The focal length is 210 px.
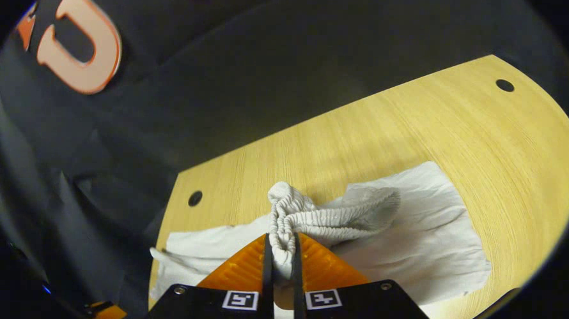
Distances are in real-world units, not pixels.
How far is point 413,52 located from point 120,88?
70.7 centimetres

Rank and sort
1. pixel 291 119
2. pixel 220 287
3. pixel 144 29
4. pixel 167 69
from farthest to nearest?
pixel 291 119
pixel 167 69
pixel 144 29
pixel 220 287

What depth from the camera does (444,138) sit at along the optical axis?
286 mm

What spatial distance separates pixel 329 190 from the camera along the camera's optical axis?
0.34 meters

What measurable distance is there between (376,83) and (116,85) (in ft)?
2.06

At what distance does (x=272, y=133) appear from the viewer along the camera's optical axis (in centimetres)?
50.5

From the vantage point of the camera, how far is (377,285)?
6.6 cm

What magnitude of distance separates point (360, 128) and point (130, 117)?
22.58 inches

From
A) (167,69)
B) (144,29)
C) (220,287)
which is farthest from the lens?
(167,69)

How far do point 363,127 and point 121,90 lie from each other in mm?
577

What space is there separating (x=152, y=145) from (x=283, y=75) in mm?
437

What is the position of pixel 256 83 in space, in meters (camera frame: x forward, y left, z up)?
(0.387, 0.057, 0.176)

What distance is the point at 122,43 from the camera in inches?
10.33

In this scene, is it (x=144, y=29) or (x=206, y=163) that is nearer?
(x=144, y=29)

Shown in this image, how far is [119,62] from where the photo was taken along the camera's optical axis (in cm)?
30.2

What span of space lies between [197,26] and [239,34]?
8.6 cm

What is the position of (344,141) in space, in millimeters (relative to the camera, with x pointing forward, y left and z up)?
(395, -120, 40)

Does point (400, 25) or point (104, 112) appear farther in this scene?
point (104, 112)

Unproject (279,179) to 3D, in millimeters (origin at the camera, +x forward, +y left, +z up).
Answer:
(405, 11, -46)

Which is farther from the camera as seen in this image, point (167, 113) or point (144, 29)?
point (167, 113)

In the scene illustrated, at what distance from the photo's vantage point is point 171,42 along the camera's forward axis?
0.963 feet

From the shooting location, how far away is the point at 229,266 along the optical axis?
0.307 ft

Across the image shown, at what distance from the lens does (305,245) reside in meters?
0.12
